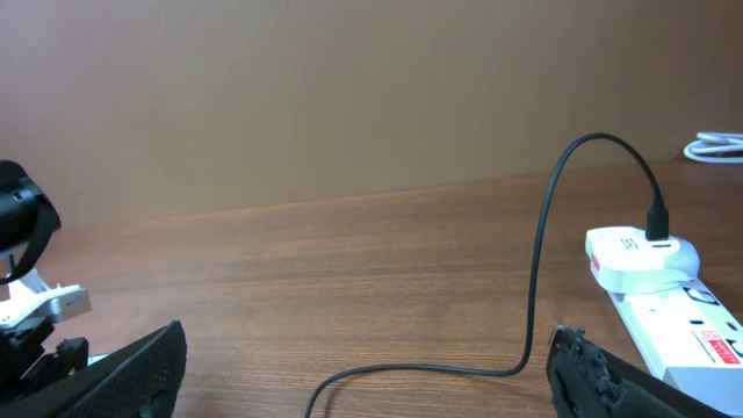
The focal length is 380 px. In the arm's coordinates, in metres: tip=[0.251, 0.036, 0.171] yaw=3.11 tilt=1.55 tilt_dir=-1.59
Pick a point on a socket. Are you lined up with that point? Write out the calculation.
Socket: pixel (666, 303)
Where the gripper would land if lowered vertically: below the image
Error right in the image ~ 0.199 m
Error up in the image ~ 0.156 m
Image right, in the arm's axes = (cos(yaw), sin(yaw)) = (cos(3.11), sin(3.11)) = (-1.000, 0.032)
Image up, in the arm's axes = (-sin(yaw), cos(yaw)) = (-0.032, -1.000)
Move = error right * image right + error up * image up = 0.199 * (-1.000, 0.032) + 0.156 * (-0.032, -1.000) = (-0.204, -0.150) m
New position = tip + move = (0.251, 0.036) + (-0.204, -0.150) = (0.047, -0.114) m
Length of the move = sqrt((-0.204)**2 + (-0.150)**2) = 0.253 m
Lined up (within 0.02 m)? 0.253 >= 0.02, so no
